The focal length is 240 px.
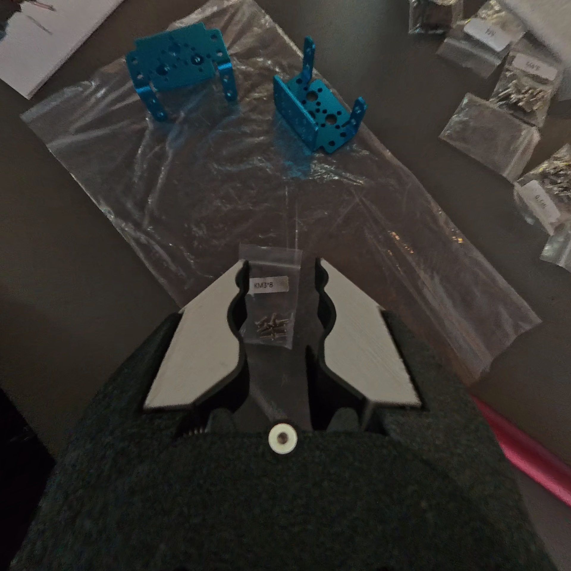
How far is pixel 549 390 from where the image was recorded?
15.3 centimetres

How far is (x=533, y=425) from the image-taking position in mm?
151

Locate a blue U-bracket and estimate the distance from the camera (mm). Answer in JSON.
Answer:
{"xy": [175, 70], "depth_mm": 140}

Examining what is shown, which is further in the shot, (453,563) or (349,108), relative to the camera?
(349,108)

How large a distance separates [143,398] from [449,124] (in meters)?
0.232

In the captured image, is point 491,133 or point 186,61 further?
point 491,133

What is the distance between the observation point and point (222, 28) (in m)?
0.169

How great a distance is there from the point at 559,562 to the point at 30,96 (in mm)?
449

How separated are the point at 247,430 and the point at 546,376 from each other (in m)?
0.193

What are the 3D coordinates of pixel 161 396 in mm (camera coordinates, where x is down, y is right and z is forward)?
(30, -33, 64)

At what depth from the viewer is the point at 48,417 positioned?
0.482 feet

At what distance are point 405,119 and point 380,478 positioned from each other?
0.206 metres

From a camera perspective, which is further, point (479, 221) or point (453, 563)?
point (479, 221)

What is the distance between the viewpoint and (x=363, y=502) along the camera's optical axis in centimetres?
4.3

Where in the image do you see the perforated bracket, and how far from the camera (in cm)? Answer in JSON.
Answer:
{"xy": [321, 114], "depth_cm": 16.4}

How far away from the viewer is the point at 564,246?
15.8 centimetres

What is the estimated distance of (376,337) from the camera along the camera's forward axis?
0.082 metres

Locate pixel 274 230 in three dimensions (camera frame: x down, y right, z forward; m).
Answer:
(-0.036, -0.007, 0.159)

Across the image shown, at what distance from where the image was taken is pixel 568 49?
0.555ft
